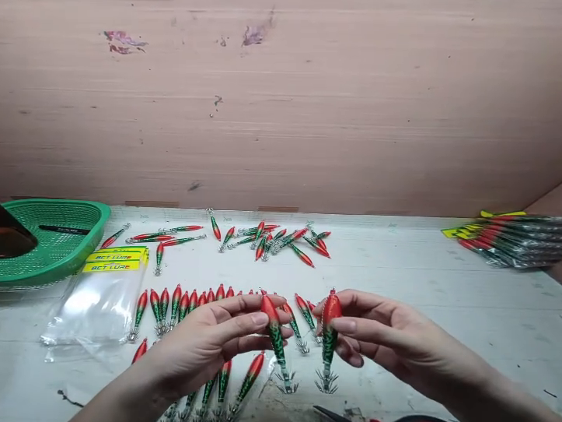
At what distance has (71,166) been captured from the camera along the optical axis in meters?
0.42

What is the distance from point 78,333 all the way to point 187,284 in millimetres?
184

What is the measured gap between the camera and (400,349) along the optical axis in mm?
191

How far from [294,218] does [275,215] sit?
0.05 meters

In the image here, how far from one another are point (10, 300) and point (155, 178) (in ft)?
1.28

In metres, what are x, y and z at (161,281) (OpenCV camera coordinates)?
(-0.223, 0.175, 0.412)

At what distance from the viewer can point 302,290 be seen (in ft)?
1.48

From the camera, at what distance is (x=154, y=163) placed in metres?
0.44

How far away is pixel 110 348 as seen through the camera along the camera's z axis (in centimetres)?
28.8

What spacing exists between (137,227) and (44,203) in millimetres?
207

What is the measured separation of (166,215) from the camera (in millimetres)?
555

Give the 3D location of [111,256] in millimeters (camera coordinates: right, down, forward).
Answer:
(-330, 118, 418)

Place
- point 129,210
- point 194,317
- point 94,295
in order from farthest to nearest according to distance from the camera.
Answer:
1. point 129,210
2. point 94,295
3. point 194,317

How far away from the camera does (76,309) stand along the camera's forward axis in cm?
31.1

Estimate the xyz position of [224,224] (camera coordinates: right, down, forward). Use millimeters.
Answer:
(-138, 42, 582)

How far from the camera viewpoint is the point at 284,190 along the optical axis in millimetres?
540

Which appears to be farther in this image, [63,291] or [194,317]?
[63,291]

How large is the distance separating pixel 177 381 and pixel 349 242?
1.642ft

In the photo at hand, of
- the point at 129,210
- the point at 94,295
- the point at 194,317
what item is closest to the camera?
the point at 194,317

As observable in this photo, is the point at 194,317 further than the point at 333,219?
No

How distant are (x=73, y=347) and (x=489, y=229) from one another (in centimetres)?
84.7

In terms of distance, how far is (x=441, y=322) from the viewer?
17.39 inches
